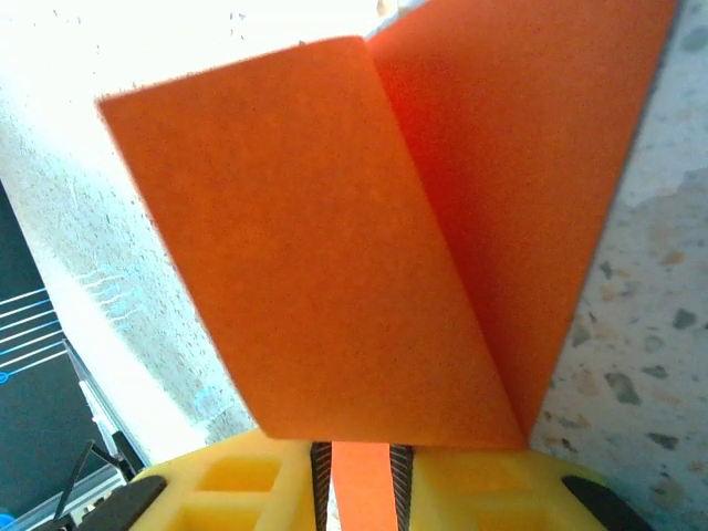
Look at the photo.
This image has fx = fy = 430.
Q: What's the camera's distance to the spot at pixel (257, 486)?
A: approx. 6.9 centimeters
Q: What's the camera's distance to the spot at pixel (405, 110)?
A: approx. 6.5 centimeters
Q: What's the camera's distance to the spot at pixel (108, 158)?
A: approx. 17.7 centimeters
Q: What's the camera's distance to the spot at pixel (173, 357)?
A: approx. 21.5 centimeters
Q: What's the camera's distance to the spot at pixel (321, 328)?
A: approx. 6.1 centimeters
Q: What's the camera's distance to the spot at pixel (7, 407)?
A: approx. 63.3 centimeters
